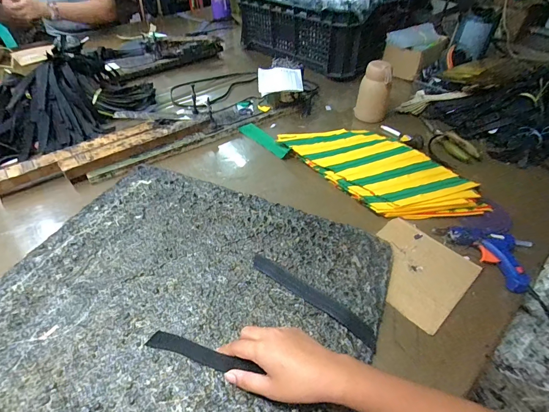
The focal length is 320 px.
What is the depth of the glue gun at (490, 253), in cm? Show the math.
Opposite edges: (453, 226), (530, 289)
Physical size ≈ 16.3 cm
Apparent size = √((530 - 453)² + (289 - 226)²) = 99 px
Distance = focal length · physical size / apparent size = 320 · 16.3 / 99 = 52.7 cm
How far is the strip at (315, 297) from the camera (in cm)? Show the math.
Opposite edges: (255, 255), (376, 341)
Physical size ≈ 21.4 cm
Apparent size = √((376 - 255)² + (341 - 255)²) = 148 px
Distance = focal length · physical size / apparent size = 320 · 21.4 / 148 = 46.3 cm
